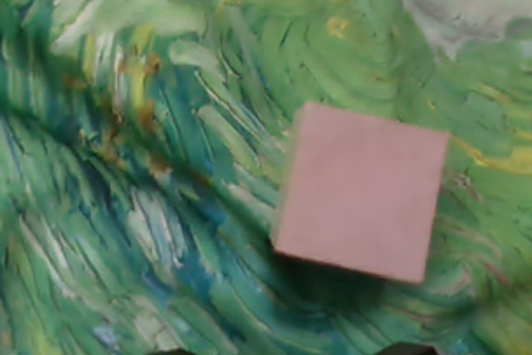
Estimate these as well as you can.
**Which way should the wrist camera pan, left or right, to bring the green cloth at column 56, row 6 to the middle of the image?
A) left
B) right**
A

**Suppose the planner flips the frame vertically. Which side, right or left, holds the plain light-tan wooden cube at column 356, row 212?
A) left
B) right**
B

